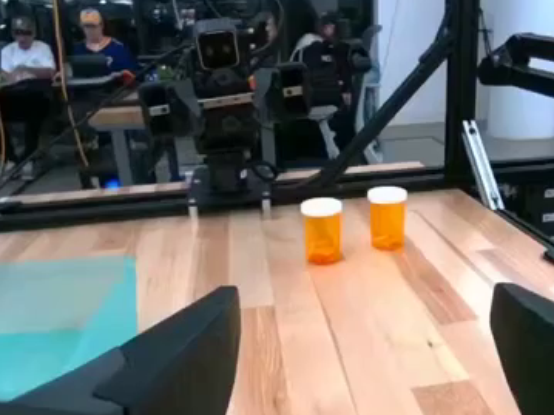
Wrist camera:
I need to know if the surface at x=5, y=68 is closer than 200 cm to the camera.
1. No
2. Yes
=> 1. No
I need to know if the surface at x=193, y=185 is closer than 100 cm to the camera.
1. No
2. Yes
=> 2. Yes
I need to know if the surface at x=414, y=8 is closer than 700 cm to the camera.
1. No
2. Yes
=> 2. Yes
